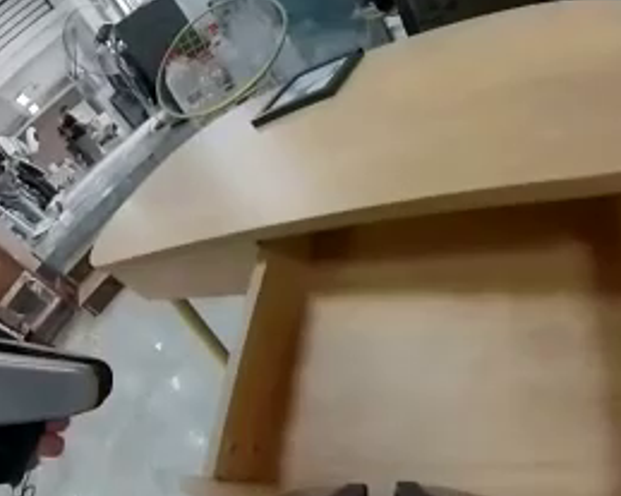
### Which is farther away in this picture, pixel [75, 89] or pixel [169, 394]?
pixel [75, 89]

### Estimate the distance between the camera and pixel [193, 56]. Answer in feet.
7.0

### distance camera pixel [70, 149]
Answer in feet.
20.5

### What is the distance between the camera and pixel [221, 20]? Answer in feet.
5.6

